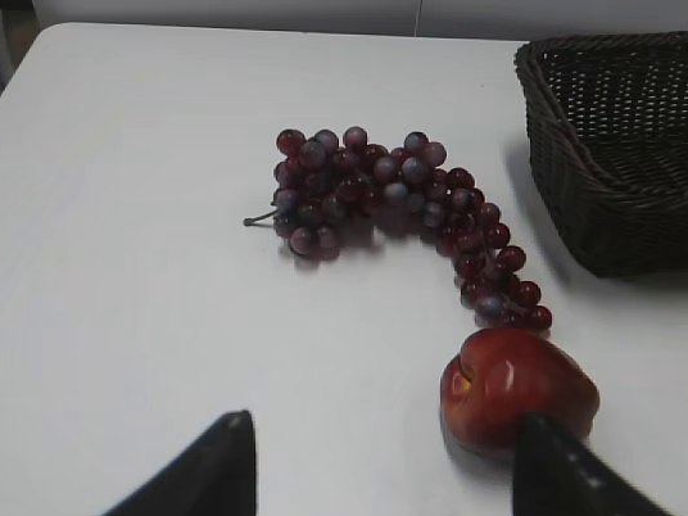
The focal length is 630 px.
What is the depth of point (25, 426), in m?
0.366
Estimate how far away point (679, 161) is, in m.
0.528
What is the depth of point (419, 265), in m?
0.463
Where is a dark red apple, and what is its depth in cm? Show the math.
Pixel: (519, 387)
Endpoints: (440, 393), (597, 393)
Span in the image = 597 − 440 = 157 px
True span ≈ 8.5 cm
Distance from the camera = focal length × true span / span in the image = 630 × 8.5 / 157 = 34.1 cm
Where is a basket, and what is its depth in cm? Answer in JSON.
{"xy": [660, 193], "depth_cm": 37.8}
